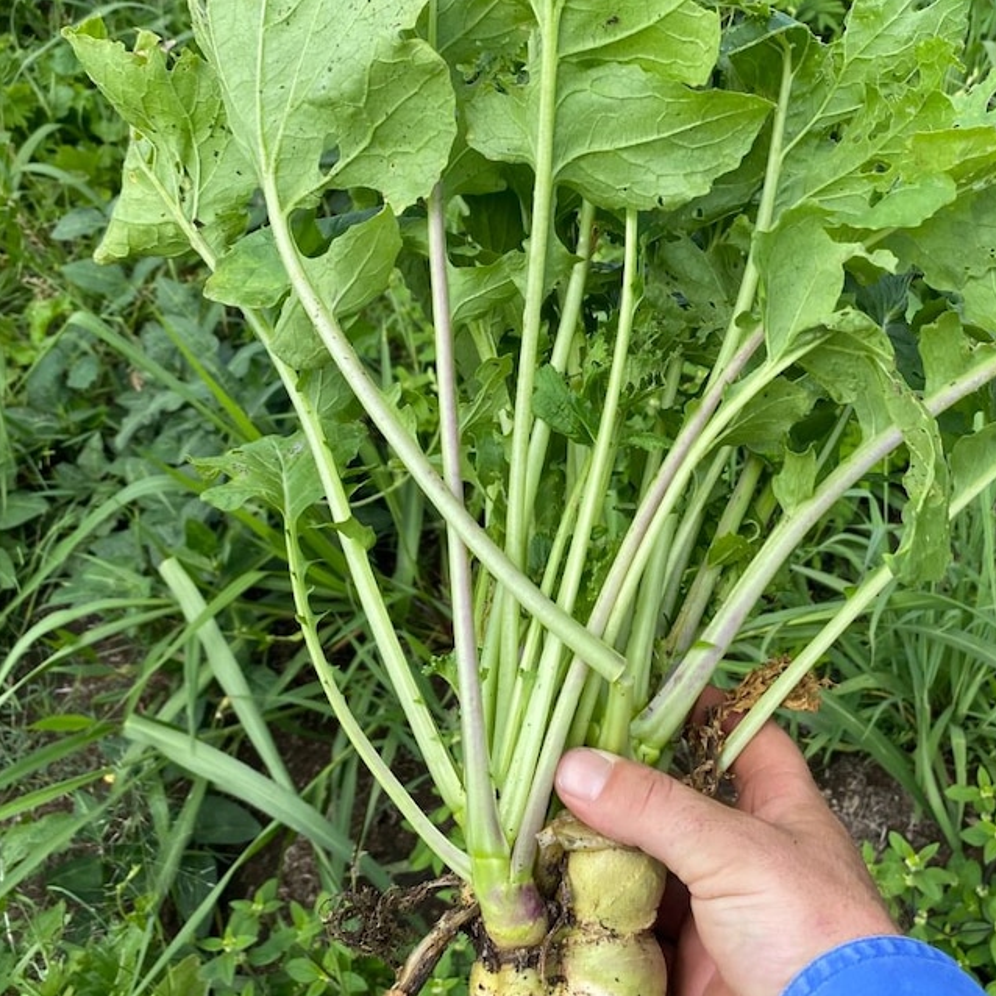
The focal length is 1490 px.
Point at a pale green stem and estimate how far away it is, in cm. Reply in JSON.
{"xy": [530, 350], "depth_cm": 51.4}
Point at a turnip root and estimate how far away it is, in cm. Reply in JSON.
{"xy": [579, 971], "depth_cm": 50.3}
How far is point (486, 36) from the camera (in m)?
0.51
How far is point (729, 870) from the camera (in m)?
0.47
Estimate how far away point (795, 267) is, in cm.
47.5
